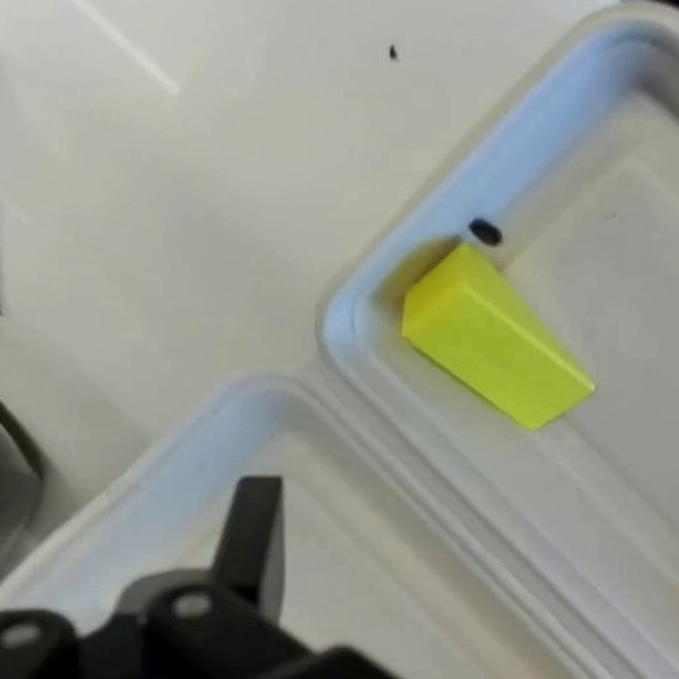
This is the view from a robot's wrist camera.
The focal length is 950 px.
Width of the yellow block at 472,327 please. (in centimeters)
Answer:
Roughly 3.2 centimeters.
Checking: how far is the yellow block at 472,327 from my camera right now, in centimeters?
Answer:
Roughly 29.4 centimeters.
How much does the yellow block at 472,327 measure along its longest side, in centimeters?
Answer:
Roughly 6.4 centimeters.
